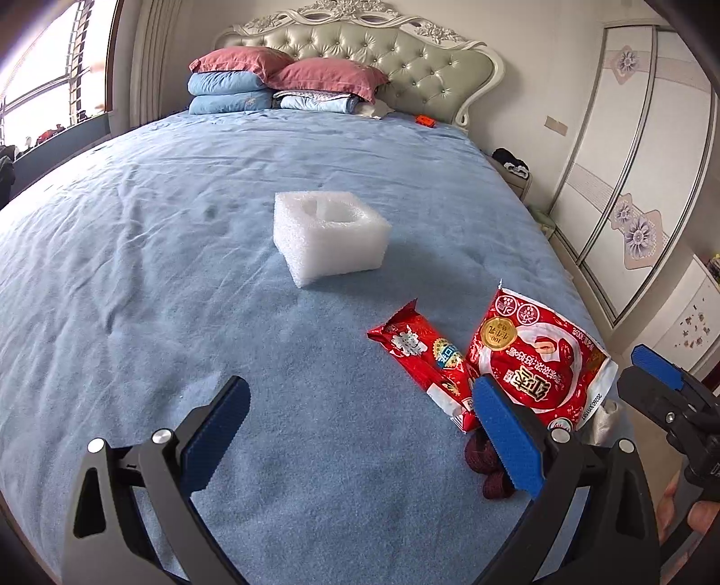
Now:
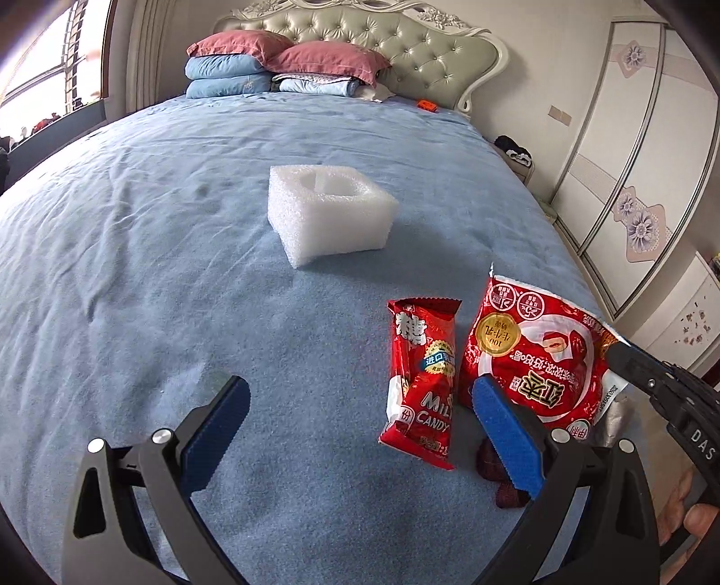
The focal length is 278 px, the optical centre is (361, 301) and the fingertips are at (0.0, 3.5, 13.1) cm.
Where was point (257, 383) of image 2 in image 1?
[267, 389]
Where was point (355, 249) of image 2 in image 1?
[353, 270]
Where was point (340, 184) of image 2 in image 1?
[339, 210]
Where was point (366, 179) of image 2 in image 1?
[362, 204]
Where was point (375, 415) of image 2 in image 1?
[370, 416]
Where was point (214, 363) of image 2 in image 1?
[229, 372]
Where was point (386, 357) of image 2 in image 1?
[381, 366]
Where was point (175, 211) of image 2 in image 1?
[185, 232]
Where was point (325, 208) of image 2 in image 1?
[325, 234]
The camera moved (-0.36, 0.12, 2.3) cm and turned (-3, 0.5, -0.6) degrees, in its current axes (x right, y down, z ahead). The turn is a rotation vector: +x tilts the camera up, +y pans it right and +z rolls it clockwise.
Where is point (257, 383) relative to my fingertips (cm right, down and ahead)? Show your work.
In image 1: (267, 389)
Lens distortion: too large to triangulate
Estimated depth ≈ 13.9 cm
Right of the camera ≈ -5.7 cm
Down from the camera ≈ 4.5 cm
From the fingertips = (right, down, depth) - fingertips = (-5.7, 4.5, 13.9) - (0.0, 3.5, 13.1) = (-5.7, 1.0, 0.8) cm
Between the fingers? no
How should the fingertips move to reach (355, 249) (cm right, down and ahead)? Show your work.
In image 1: (353, 270)
Lens distortion: small
Without the rotation = (353, 270) rotated by (3, -0.5, 0.6) degrees = (351, 255)
Disparity in y = 255 - 249 = 6 px, too small to triangulate
Estimated depth ≈ 22.0 cm
Right of the camera = (x - centre x) × depth / focal length = (355 - 361) × 22.0 / 278 = -0.5 cm
Down from the camera = (y - centre y) × depth / focal length = (249 - 301) × 22.0 / 278 = -4.1 cm
From the fingertips = (right, down, depth) - fingertips = (-0.5, -4.1, 22.0) - (0.0, 3.5, 13.1) = (-0.5, -7.6, 8.9) cm
Between the fingers? no
